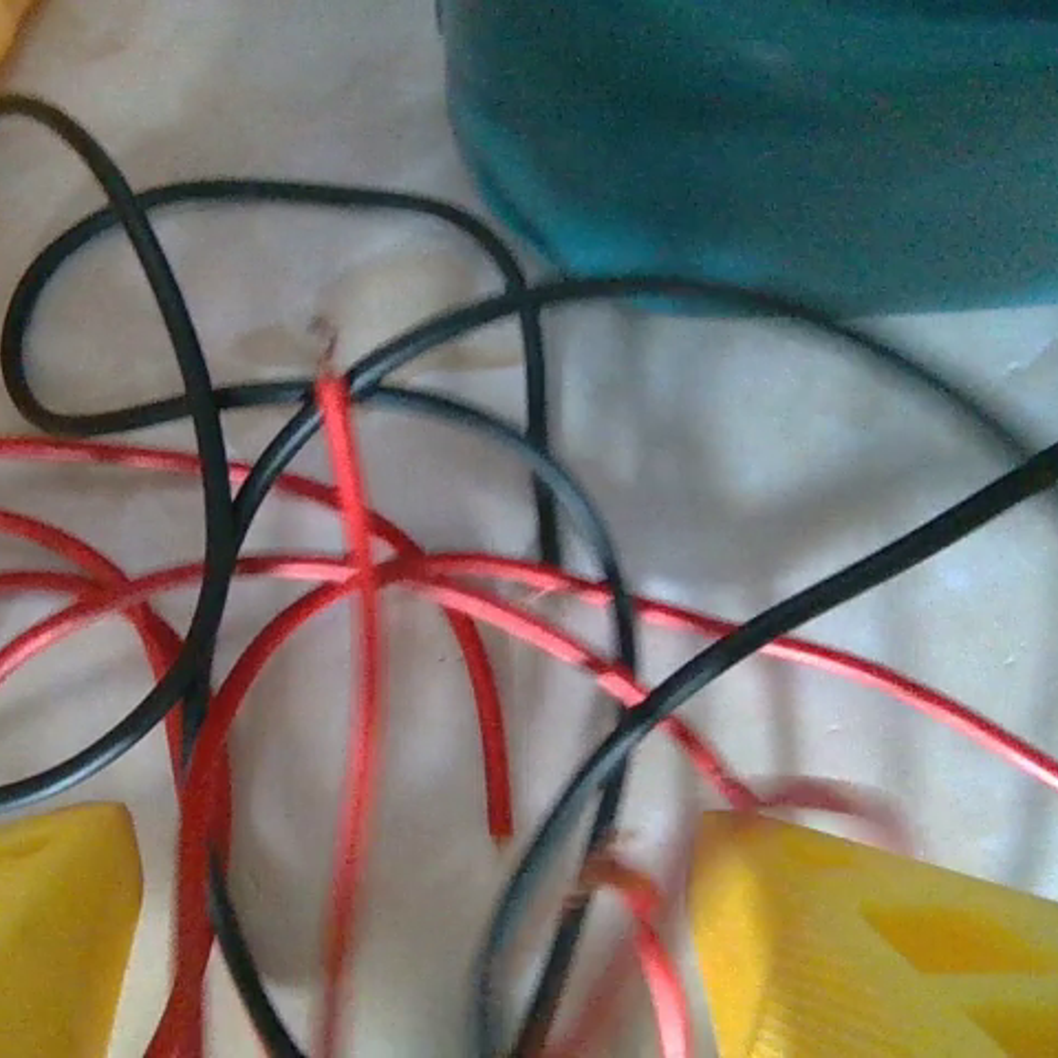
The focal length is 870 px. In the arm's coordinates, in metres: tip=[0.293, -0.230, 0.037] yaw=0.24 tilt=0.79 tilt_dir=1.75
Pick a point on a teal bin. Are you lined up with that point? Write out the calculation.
Teal bin: pixel (854, 155)
Spot straight below the gripper: (402, 849)
Error right in the picture ≈ 0.044 m
Error up in the picture ≈ 0.069 m
Picture right, in the arm's axes = (cos(yaw), sin(yaw)) = (cos(0.24), sin(0.24)) = (0.971, 0.238)
Picture up, in the arm's axes = (-sin(yaw), cos(yaw)) = (-0.238, 0.971)
Move = error right × picture right + error up × picture up = 0.044 × (0.971, 0.238) + 0.069 × (-0.238, 0.971) = (0.026, 0.077) m
Goal = tip + move = (0.293, -0.230) + (0.026, 0.077) = (0.319, -0.153) m
Length of the move = √(0.026² + 0.077²) = 0.081 m
Lined up (within 0.02 m)? 0.081 ≥ 0.02, so no
